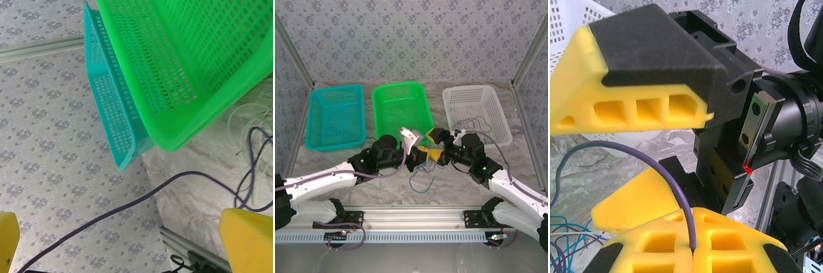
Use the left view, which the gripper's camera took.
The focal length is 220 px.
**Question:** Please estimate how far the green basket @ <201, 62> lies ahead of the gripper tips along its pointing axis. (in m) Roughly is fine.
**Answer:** around 0.26 m

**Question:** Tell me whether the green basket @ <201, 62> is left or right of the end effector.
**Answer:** right

